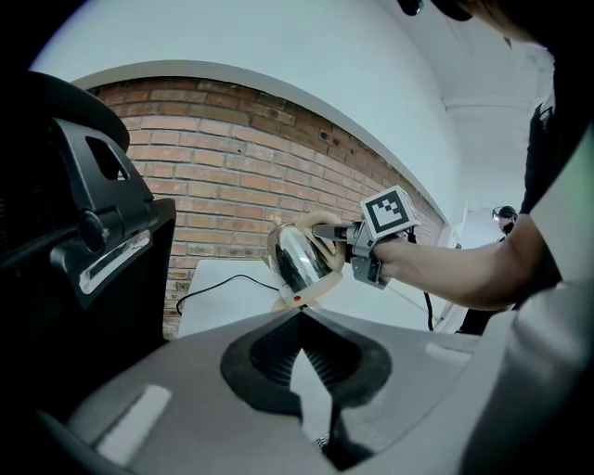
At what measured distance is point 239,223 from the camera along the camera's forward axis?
544 mm

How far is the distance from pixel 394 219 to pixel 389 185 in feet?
3.175

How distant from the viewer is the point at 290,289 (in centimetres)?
28.1

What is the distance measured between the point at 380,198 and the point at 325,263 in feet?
0.559

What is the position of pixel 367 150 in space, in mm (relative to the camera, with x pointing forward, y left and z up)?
(721, -395, 526)

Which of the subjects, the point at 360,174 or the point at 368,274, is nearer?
the point at 368,274

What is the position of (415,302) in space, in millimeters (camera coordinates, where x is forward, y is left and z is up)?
(503, -521, -299)

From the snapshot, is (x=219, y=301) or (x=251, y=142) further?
(x=251, y=142)

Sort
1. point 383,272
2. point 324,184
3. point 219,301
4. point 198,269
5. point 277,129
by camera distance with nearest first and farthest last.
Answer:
point 383,272
point 219,301
point 198,269
point 277,129
point 324,184

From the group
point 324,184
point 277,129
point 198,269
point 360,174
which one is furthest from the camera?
point 360,174

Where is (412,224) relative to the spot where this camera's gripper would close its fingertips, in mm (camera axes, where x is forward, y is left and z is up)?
(56, -148, 71)

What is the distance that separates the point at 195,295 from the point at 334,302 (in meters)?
0.438

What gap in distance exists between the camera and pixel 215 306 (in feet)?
1.039

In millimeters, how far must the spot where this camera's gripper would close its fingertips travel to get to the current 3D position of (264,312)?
302

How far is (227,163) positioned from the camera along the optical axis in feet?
1.491

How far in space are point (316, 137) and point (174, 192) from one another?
2.102 feet

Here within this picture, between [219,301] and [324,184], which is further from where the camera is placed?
[324,184]

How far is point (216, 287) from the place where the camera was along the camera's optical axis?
38.7 centimetres

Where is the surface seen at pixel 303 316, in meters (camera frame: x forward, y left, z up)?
(0.099, -0.001, -0.061)

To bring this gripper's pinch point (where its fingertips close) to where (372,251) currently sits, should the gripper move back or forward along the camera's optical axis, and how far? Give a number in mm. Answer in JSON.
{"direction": "forward", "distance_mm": 105}

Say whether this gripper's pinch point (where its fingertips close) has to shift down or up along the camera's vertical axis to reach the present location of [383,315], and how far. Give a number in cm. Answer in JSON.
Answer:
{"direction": "down", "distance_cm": 22.2}

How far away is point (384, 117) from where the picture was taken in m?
0.540

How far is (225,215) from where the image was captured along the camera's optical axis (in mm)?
508

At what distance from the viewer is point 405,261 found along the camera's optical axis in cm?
19.4

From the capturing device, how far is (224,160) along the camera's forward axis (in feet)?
1.461

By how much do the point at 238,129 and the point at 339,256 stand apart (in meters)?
0.568

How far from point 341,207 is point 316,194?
0.587 feet
